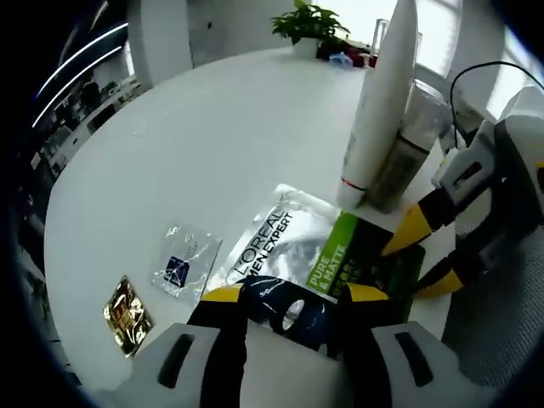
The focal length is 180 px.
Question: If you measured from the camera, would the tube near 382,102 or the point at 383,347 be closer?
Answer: Closer: the point at 383,347

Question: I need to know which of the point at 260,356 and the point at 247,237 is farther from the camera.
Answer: The point at 247,237 is further away.

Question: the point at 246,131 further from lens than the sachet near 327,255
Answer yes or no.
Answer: yes

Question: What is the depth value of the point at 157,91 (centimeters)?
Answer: Its depth is about 46.7 cm.

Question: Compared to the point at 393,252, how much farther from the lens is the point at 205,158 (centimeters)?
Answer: I'd say 8.5 cm.

